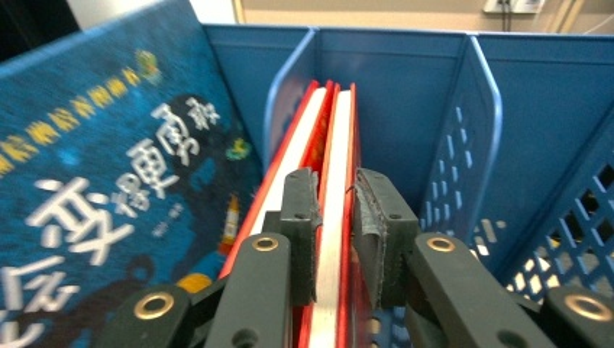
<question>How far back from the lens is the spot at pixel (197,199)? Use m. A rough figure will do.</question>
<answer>Close to 0.19 m.</answer>
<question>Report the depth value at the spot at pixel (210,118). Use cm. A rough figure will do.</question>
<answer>Looks like 20 cm.</answer>
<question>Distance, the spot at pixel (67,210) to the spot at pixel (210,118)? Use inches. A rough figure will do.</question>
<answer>Looks like 4 in.</answer>
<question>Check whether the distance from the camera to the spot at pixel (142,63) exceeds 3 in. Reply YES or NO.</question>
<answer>YES.</answer>
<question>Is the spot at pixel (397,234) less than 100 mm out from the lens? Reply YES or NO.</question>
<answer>YES.</answer>
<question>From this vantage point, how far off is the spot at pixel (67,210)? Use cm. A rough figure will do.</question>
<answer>That's 12 cm.</answer>
